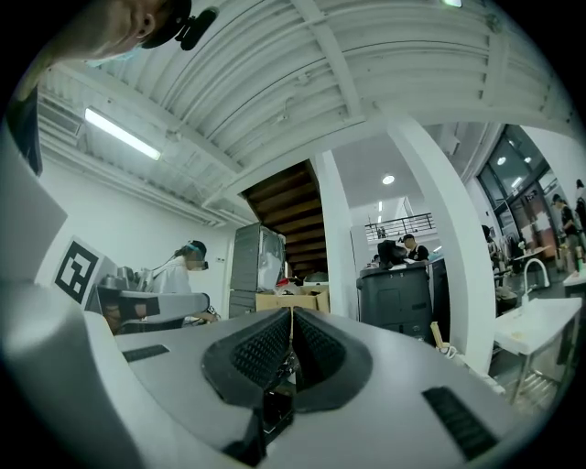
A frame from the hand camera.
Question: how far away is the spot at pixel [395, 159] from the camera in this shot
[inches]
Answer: About 163.5 inches.

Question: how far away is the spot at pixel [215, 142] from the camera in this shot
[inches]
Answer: About 56.9 inches.

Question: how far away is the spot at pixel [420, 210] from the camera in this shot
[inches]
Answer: About 194.2 inches.

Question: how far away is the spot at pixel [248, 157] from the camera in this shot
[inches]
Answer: About 67.8 inches.

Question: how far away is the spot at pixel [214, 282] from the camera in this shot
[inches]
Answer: About 108.2 inches.

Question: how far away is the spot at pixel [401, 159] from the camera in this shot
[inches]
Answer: About 160.7 inches.

